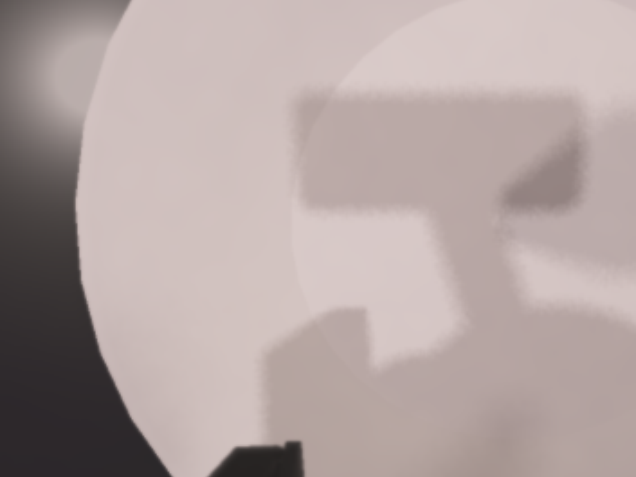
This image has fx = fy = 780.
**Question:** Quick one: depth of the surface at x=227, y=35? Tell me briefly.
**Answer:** The estimated depth of the surface at x=227, y=35 from the camera is 15.9 cm.

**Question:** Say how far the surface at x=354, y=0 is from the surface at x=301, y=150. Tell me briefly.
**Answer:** The 3D distance between the surface at x=354, y=0 and the surface at x=301, y=150 comes to 3.5 cm.

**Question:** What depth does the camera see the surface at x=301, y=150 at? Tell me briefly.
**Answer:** The range from the camera to the surface at x=301, y=150 is 17.6 cm.

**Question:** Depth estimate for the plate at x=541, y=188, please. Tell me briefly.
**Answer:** From where the picture was taken, the plate at x=541, y=188 is about 17.2 cm away.

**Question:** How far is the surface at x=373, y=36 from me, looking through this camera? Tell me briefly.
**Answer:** The z-distance from the camera to the surface at x=373, y=36 is 16.5 cm.

